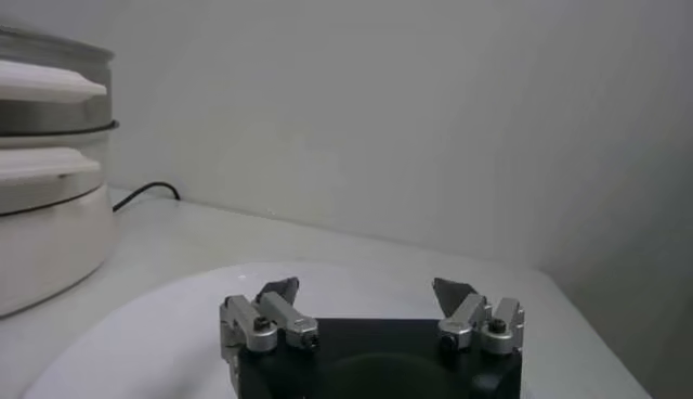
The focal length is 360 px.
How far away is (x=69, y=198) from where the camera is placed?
311 millimetres

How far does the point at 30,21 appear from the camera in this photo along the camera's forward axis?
606 millimetres

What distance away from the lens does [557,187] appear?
508 mm

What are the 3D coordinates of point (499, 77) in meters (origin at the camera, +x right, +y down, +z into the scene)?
(0.201, -0.170, 0.482)

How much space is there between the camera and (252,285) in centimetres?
35.0

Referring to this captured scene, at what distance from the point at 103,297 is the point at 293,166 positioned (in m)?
0.314

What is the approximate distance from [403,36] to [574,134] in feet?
0.884

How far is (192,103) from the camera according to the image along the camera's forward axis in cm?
57.8

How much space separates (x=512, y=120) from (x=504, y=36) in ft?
0.363

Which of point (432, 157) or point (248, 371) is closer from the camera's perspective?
point (248, 371)

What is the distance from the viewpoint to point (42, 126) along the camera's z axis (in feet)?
0.877

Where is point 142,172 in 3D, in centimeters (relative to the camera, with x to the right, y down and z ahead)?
(-36.4, -5.4, 62.4)

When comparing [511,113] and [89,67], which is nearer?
[89,67]

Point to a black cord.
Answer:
(153, 184)

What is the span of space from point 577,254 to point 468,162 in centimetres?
21.6

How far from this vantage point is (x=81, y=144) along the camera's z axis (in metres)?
0.302

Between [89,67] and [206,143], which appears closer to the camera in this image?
[89,67]

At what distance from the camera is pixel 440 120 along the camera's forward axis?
0.511m
